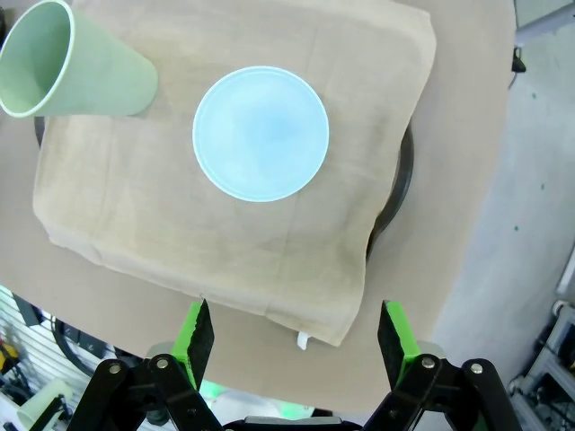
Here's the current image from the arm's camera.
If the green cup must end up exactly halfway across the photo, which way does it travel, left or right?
Right.

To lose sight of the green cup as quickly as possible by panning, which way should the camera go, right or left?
Right.

